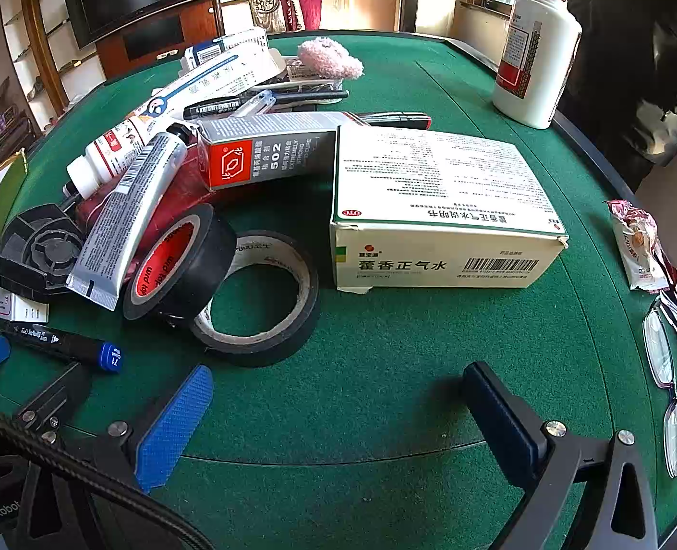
Compute the depth of the point at x=325, y=253 in camera coordinates.
1: 15 cm 2: 7 cm

1

How far is the point at x=522, y=367 from where the picture was taken?
1: 11 cm 2: 6 cm

1

Check whether the distance from the camera to the point at x=257, y=437 exceeds 20 cm.
1: No 2: Yes

1

the point at x=262, y=299 further than 9.2 cm from cam
1: No 2: Yes

2

Is the point at x=478, y=371 less than 20 cm out from the lens?
1: Yes 2: No

1

Distance, the point at x=257, y=437 to the point at x=262, y=299?
1: 23 cm 2: 44 cm 3: 12 cm 4: 6 cm

4

Q: distance between the point at x=522, y=367 and the point at x=374, y=460?
1: 8 cm 2: 4 cm

1

